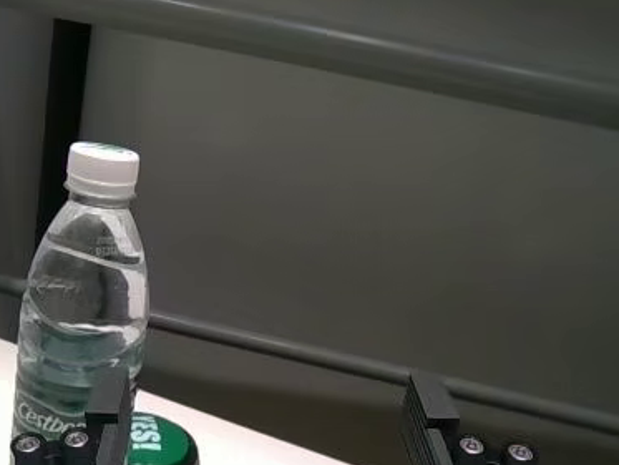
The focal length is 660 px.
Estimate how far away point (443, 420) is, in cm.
15.9
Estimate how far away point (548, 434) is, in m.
0.960
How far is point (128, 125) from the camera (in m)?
0.916
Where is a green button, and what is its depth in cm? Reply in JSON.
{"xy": [160, 445], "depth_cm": 41.2}
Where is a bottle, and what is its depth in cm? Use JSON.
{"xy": [82, 324], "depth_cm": 28.4}
